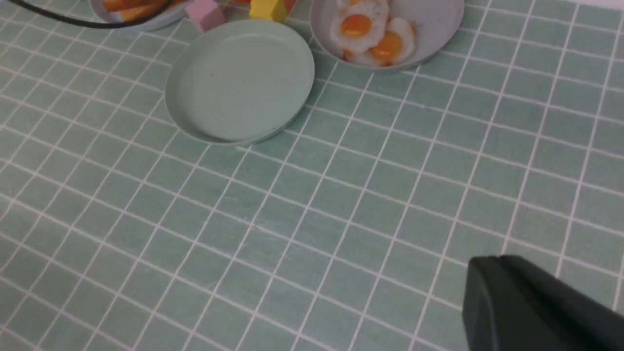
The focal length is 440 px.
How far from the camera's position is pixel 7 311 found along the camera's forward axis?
47.5 cm

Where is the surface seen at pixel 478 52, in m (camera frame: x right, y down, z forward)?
(0.182, -0.152, 0.516)

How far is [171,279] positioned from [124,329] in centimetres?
6.4

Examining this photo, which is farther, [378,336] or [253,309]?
[253,309]

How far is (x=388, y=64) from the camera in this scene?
0.52 meters

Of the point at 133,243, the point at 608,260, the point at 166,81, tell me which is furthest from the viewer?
the point at 166,81

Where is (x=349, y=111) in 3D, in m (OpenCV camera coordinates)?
(0.033, -0.084, 0.513)

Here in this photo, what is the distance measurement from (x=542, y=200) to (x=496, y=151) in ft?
0.22

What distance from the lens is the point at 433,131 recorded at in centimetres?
48.1

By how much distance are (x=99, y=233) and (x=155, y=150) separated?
115 mm

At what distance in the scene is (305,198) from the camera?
47.3 centimetres

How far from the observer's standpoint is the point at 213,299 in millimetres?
441

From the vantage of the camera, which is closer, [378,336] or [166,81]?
[378,336]

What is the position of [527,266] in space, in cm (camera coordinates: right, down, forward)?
(4.7, 1.9, 10.1)

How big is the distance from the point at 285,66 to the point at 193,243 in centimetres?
24.3

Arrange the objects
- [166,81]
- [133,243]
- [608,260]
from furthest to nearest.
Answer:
[166,81]
[133,243]
[608,260]

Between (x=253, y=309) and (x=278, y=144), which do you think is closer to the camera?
(x=253, y=309)

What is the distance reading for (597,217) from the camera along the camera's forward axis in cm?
41.0

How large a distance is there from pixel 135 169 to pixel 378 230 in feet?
0.98

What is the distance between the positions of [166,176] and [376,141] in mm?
245

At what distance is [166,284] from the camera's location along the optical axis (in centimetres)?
45.7

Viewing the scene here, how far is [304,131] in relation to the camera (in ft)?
1.68

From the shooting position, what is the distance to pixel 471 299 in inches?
4.13
